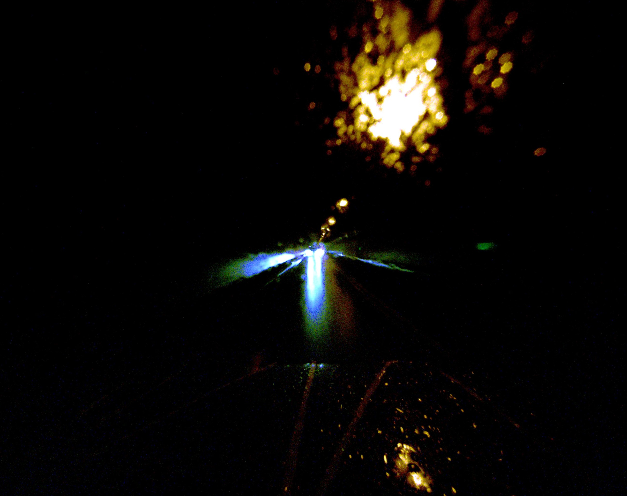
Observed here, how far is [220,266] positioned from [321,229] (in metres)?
31.4

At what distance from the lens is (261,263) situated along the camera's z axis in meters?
14.0

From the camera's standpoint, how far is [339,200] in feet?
50.0

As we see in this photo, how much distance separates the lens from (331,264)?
76.0 feet

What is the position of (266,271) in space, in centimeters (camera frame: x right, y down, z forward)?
(-322, 138, 1468)

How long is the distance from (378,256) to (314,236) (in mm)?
43166

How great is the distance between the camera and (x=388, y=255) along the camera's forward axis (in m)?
20.6

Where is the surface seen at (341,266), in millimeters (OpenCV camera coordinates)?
(2538, 1472, 20686)

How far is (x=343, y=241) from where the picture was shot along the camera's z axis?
2168 inches

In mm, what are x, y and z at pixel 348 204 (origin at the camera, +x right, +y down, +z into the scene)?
(2556, -3446, 16672)

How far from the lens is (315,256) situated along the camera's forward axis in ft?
131

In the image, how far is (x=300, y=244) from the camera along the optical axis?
49.1 meters

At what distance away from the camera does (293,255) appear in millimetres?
33303

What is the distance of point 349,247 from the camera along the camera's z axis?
1773 inches
